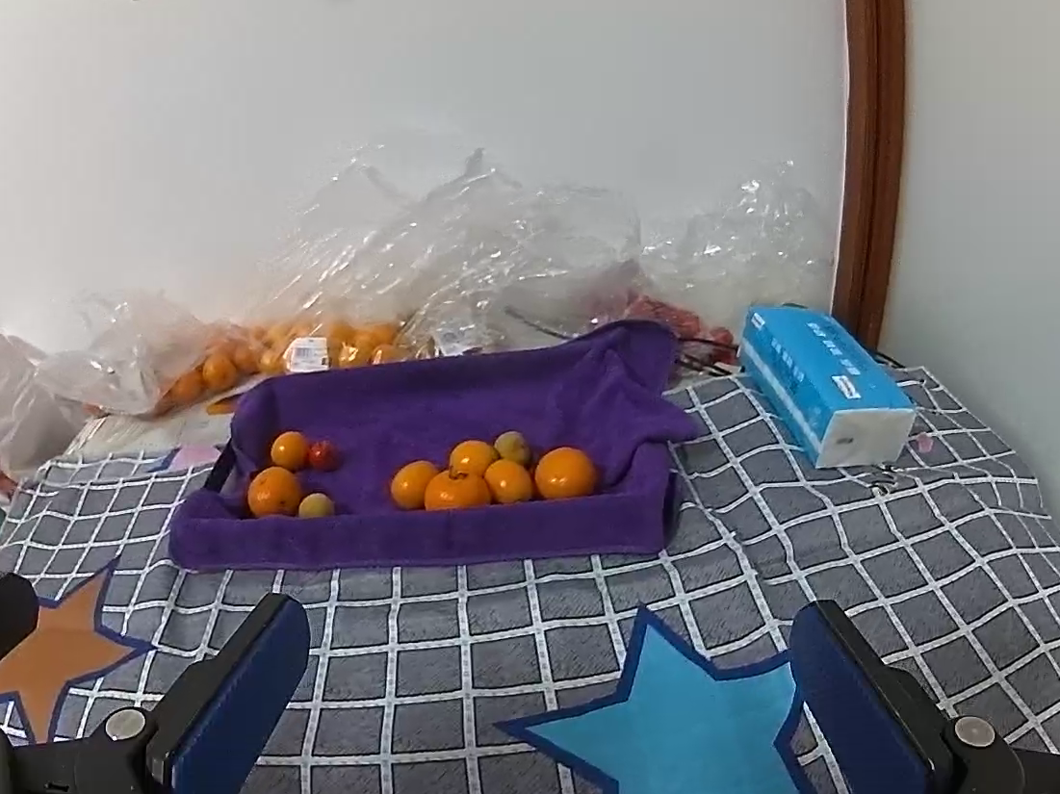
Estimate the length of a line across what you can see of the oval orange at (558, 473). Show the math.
Actual span ~ 4.0 cm
Edge pixels: (534, 473), (596, 473)
Span in pixels = 596 - 534 = 62 px
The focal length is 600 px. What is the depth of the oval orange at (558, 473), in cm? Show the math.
Distance from the camera = focal length * actual span / span in pixels = 600 * 4.0 / 62 = 38.7 cm
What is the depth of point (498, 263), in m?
0.523
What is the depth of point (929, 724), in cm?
6.5
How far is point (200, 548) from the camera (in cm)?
35.4
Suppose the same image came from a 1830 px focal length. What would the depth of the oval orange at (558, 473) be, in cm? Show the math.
Distance from the camera = focal length * actual span / span in pixels = 1830 * 4.0 / 62 = 118.1 cm
